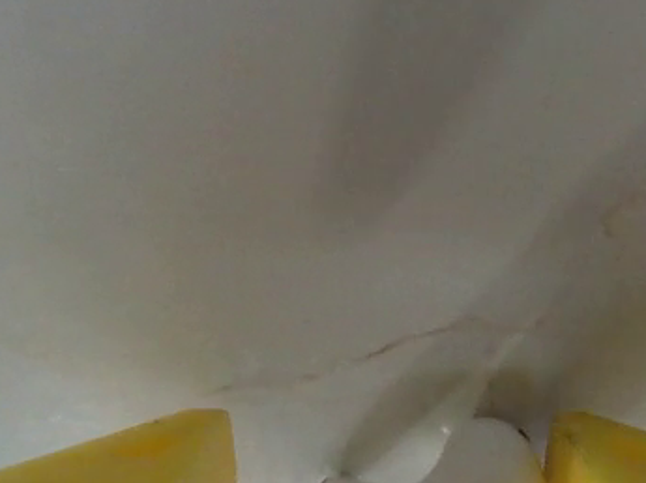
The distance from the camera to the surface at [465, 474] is 88 millimetres.
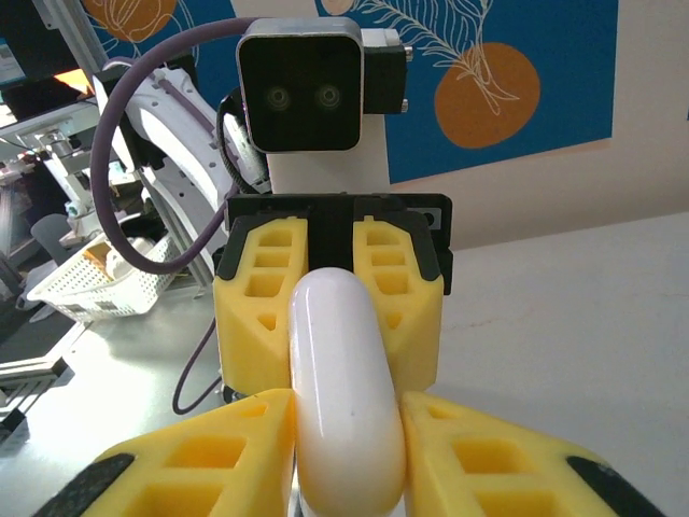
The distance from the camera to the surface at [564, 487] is 56 millimetres.
